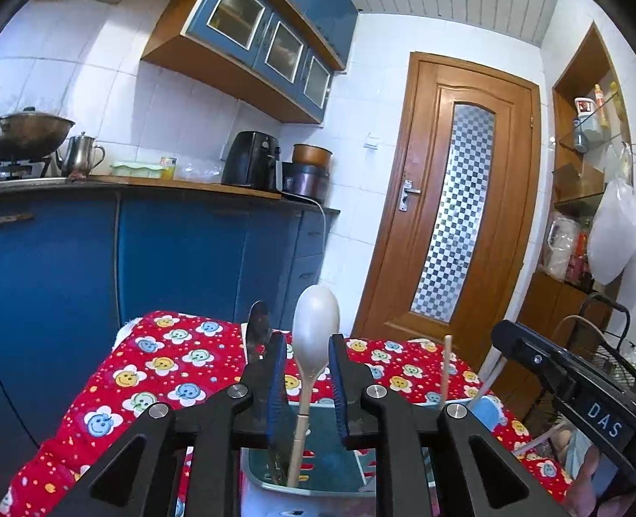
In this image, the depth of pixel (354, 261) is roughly 155.0cm.
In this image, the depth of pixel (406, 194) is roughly 138.3cm.
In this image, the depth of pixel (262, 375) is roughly 8.8cm.
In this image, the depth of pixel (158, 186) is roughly 50.6cm.
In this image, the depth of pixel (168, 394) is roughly 21.9cm.
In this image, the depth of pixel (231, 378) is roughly 27.8cm.
